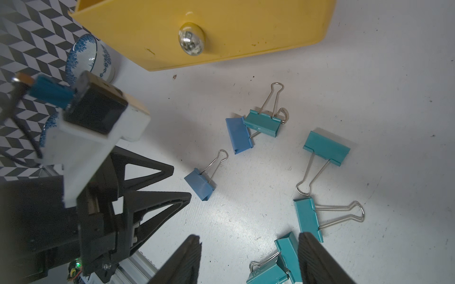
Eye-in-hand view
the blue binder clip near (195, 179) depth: 10.2 inches
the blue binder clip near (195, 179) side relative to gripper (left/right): left
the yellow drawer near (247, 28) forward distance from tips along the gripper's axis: 3.5 inches
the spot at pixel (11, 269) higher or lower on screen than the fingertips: lower
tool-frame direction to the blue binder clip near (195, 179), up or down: down
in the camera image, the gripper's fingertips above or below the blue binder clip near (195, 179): below
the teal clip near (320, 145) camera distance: 8.1 inches
